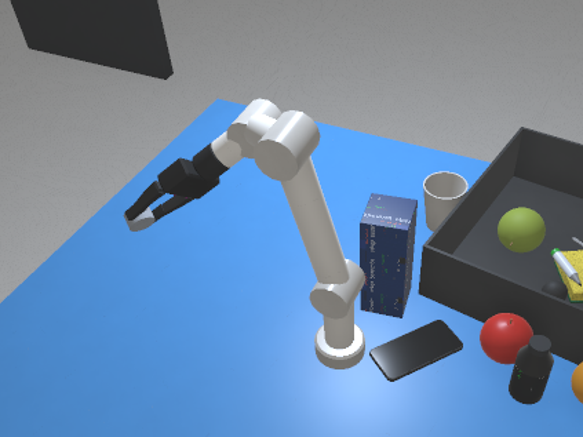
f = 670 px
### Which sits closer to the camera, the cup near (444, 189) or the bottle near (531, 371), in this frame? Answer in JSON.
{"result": "bottle"}

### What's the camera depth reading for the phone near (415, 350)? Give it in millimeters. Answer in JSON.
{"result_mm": 1102}

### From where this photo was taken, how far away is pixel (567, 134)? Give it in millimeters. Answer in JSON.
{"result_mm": 2552}

